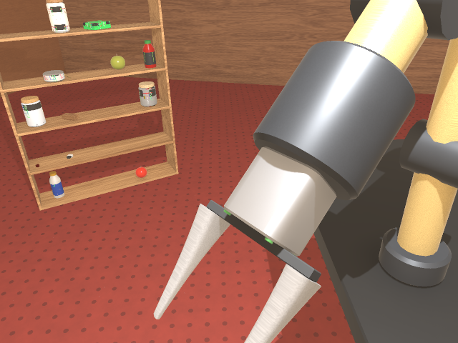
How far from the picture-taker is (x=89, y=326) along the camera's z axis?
1170mm

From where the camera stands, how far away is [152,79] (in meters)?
3.90

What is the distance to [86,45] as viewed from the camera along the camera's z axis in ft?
13.10

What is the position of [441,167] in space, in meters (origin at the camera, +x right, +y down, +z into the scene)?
(0.202, -0.004, 0.344)

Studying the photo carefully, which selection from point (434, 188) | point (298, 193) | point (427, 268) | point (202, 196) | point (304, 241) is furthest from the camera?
point (202, 196)

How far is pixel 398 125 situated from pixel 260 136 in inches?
3.11

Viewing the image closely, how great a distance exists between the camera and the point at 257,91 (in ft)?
11.28

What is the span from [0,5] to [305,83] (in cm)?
408.5

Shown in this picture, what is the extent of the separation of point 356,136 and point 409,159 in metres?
0.21

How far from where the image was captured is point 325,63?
20.0cm

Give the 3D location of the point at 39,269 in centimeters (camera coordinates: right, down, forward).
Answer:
(-73.4, 38.2, 140.4)

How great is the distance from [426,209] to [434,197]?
17 mm

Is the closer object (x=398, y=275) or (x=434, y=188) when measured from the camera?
(x=434, y=188)

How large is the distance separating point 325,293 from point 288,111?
120.2cm

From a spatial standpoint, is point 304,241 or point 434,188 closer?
point 304,241

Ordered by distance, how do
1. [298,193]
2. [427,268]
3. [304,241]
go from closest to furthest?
1. [298,193]
2. [304,241]
3. [427,268]

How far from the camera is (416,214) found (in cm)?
38.7

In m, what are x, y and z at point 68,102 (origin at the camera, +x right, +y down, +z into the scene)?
(-1.449, -0.623, 3.264)

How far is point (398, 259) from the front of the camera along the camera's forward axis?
405mm

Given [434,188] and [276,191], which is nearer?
[276,191]

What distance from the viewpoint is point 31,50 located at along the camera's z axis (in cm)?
372.9

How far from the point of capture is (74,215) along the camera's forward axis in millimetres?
1718

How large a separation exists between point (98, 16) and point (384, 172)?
3.91m
